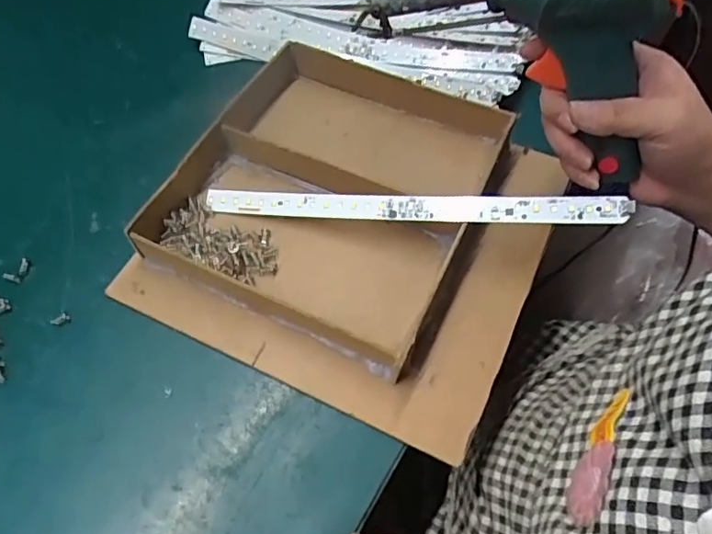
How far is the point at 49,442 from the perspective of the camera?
314mm

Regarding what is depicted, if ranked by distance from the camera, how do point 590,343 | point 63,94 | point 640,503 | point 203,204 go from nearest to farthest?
point 640,503
point 203,204
point 590,343
point 63,94

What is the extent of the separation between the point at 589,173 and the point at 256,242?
9.04 inches

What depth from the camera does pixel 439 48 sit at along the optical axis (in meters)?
0.468

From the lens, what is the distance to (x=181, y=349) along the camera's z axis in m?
0.346

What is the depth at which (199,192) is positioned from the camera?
0.409m

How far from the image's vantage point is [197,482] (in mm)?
304

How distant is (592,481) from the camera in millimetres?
252

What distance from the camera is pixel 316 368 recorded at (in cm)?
33.9

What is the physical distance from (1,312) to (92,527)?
16.4 centimetres

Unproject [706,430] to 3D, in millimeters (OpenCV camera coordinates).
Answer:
(127, 59, 199)

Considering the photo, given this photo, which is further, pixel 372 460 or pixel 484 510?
pixel 484 510

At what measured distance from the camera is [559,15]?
0.300 meters

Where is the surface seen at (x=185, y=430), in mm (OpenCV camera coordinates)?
(-103, 99, 318)

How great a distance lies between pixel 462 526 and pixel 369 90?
1.132ft

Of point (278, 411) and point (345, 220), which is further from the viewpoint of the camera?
point (345, 220)

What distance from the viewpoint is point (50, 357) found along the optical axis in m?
0.345

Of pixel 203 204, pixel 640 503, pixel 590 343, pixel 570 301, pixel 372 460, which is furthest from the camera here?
pixel 570 301

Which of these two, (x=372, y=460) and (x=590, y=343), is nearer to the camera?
(x=372, y=460)

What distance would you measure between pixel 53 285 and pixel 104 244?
44 millimetres

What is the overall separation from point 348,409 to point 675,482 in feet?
0.563

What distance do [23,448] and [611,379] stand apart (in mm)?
342

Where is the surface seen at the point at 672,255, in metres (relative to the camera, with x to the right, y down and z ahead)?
(0.463, -0.017, 0.802)
